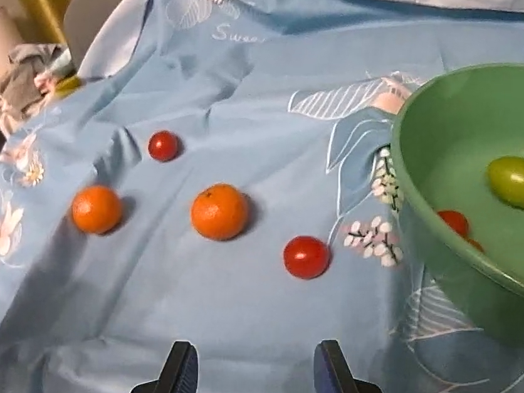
(1) Suppose a straight sweep across the picture passes the small red tomato located at (308, 256) and then the green fruit located at (516, 180). Does it end on the right or left side?
Solution: Right
(2) If I poke the green fruit located at (516, 180) on its right side, will it slide toward the centre of the photo?
Solution: Yes
(3) Someone meant to say 'the left one' of the small red tomato located at (308, 256) and the orange located at (220, 210), as the camera sees them, but said 'the right one' by mistake. Which did they intend, the small red tomato located at (308, 256) or the orange located at (220, 210)?
Solution: The orange
